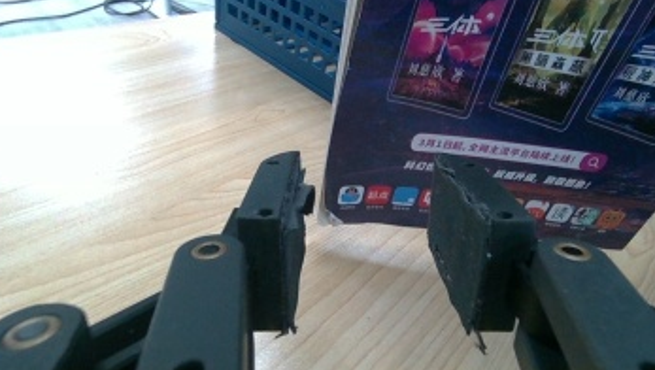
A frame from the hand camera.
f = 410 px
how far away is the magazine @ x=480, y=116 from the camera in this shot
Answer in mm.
About 194 mm from the camera.

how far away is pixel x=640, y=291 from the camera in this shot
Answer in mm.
About 262 mm from the camera.

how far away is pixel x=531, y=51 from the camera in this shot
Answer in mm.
About 176 mm from the camera.

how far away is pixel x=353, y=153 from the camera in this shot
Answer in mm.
About 207 mm from the camera.

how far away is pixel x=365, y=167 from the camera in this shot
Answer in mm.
About 212 mm from the camera.

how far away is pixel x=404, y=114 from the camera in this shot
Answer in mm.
About 195 mm from the camera.

